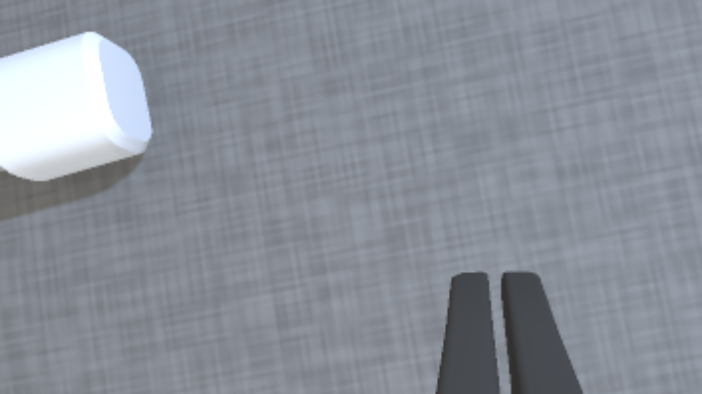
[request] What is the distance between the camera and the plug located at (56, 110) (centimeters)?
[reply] 18.8
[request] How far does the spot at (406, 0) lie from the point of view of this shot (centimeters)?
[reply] 19.7
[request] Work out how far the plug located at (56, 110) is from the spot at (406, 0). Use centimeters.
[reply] 9.5
